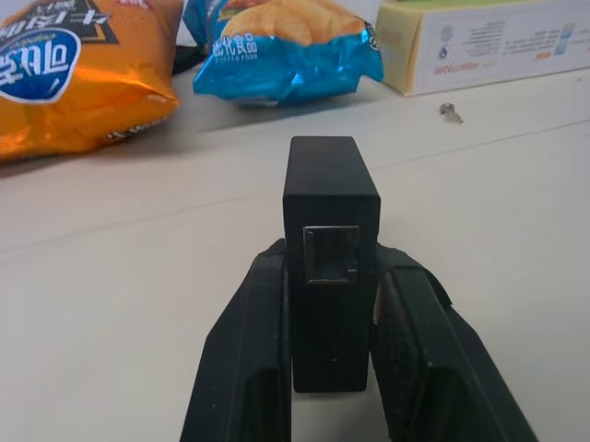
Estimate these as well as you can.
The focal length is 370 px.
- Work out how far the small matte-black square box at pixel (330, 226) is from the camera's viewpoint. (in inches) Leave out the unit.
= 3.0
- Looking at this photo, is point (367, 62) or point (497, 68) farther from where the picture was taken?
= point (497, 68)
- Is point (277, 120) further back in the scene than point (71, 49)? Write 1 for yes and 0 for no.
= 1
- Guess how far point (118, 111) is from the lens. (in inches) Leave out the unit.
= 7.9
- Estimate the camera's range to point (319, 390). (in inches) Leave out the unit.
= 3.6
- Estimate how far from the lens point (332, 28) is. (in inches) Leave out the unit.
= 9.5
